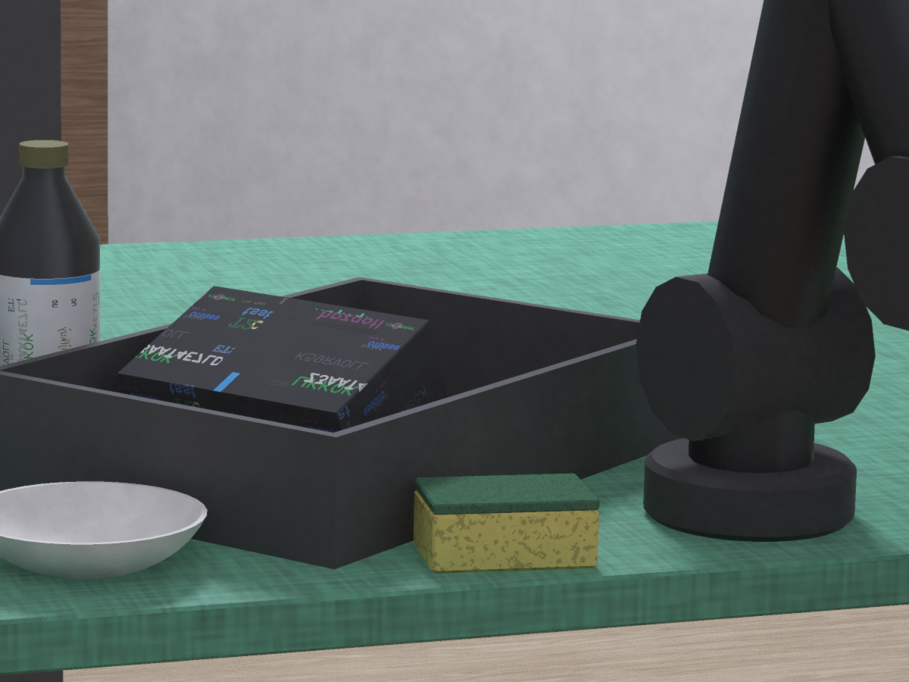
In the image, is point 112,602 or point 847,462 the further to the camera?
point 847,462

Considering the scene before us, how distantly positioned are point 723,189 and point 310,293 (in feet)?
10.47

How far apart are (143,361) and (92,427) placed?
0.10m

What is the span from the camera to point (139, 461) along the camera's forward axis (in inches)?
75.35

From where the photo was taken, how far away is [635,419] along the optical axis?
209.7 cm

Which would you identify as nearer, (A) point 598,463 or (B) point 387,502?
(B) point 387,502

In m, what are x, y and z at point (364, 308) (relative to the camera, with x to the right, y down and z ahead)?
(-0.061, -0.022, 2.273)

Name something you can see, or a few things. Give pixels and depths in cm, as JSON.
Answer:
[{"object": "sponge", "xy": [506, 523], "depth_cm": 184.1}]

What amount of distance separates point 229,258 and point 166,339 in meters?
0.71

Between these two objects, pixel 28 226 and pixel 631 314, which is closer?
pixel 28 226

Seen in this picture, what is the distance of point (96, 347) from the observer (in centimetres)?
204.7

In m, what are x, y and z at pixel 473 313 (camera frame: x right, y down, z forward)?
(0.013, -0.018, 2.222)

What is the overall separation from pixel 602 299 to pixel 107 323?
0.39 meters

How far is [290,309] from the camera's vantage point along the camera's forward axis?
2.04 meters

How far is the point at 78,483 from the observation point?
189.9cm

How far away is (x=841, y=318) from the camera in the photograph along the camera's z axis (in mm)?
1934

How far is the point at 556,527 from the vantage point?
1.85 meters

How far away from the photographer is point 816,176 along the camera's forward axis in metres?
1.87
